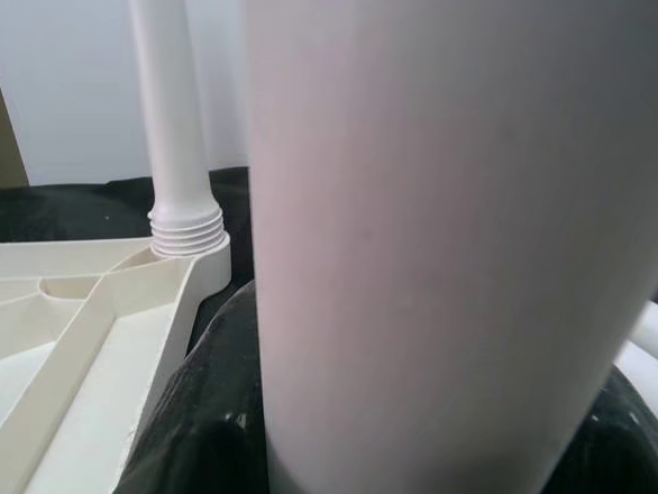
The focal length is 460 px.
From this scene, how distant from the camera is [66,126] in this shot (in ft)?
1.536

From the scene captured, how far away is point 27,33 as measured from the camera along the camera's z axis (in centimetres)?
43.6

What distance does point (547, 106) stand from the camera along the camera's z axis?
0.134 ft

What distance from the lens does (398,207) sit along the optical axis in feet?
0.154

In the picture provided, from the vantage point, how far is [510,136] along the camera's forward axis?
0.138ft

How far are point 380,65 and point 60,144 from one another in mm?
524

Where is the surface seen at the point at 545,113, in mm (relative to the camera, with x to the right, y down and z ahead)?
(20, -12, 41)

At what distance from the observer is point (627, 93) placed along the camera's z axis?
40mm

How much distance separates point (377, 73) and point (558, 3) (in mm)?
16

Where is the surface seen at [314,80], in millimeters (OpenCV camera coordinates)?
(-1, -17, 45)

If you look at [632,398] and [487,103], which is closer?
[487,103]

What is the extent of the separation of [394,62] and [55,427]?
0.258 m

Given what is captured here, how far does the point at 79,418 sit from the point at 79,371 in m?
0.032

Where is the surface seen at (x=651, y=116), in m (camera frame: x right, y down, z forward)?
(0.030, -0.012, 0.041)

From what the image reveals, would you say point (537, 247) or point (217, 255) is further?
point (217, 255)

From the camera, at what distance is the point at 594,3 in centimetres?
3.7

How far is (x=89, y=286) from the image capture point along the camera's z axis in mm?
312

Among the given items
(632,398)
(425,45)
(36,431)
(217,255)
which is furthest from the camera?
(217,255)

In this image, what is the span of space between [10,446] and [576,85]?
250 mm

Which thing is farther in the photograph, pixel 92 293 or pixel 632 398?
pixel 92 293

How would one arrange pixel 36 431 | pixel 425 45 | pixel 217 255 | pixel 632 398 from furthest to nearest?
pixel 217 255 → pixel 36 431 → pixel 632 398 → pixel 425 45

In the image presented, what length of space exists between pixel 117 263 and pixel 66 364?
0.107m

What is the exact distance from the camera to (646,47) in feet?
0.127
